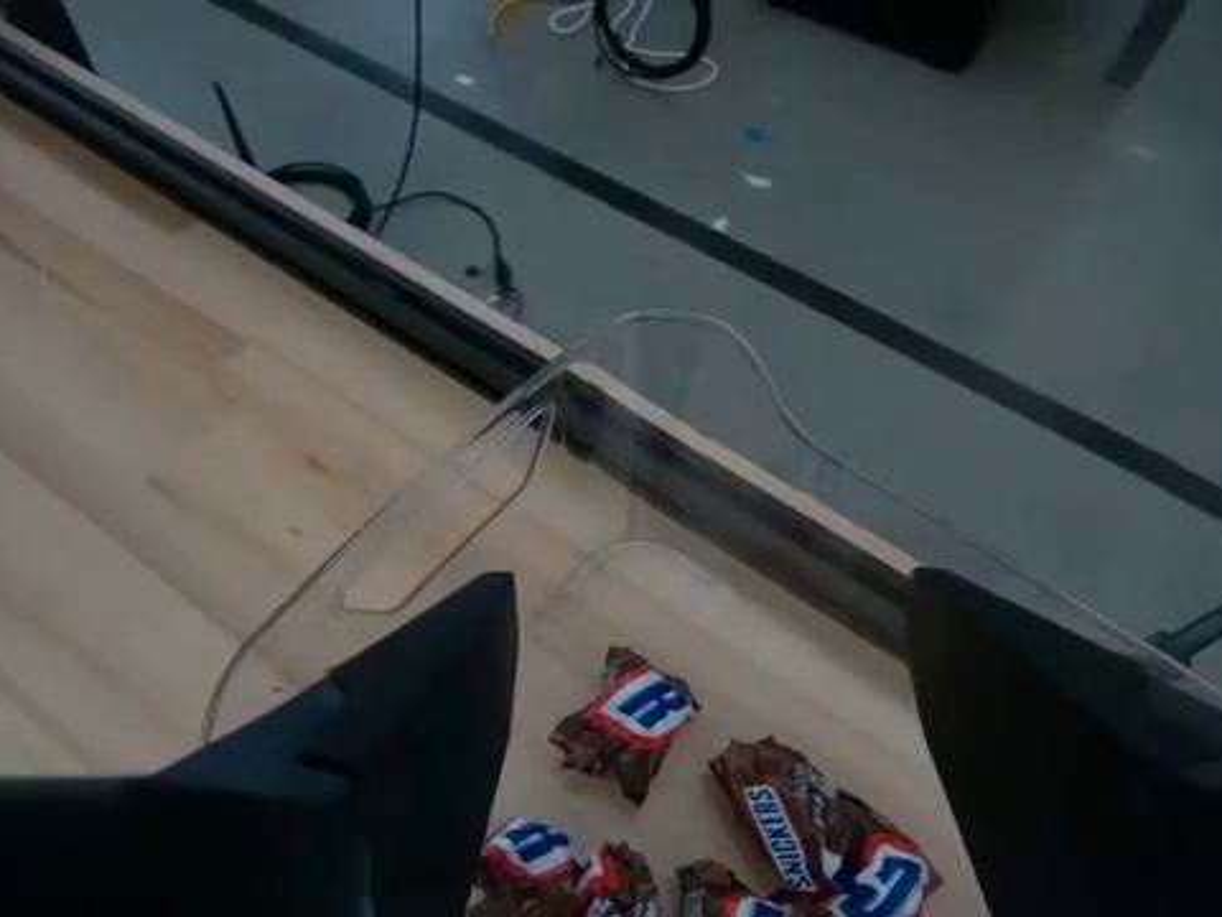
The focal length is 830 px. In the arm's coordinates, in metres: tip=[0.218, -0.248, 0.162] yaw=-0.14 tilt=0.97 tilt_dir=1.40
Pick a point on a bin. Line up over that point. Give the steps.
Bin: pixel (535, 459)
Going straight down, the gripper lands at: (623, 835)
Gap right in the image: about -0.033 m
Gap up in the image: about 0.141 m
Image right, in the arm's axes = (cos(yaw), sin(yaw)) = (cos(-0.14), sin(-0.14)) = (0.990, -0.140)
Image up, in the arm's axes = (-sin(yaw), cos(yaw)) = (0.140, 0.990)
Move = gap right * image right + gap up * image up = -0.033 * (0.990, -0.140) + 0.141 * (0.140, 0.990) = (-0.013, 0.144) m
New position = tip + move = (0.218, -0.248) + (-0.013, 0.144) = (0.205, -0.104) m
Length of the move = sqrt((-0.013)^2 + 0.144^2) = 0.145 m
Lined up before moving (within 0.02 m)? 0.145 >= 0.02, so no
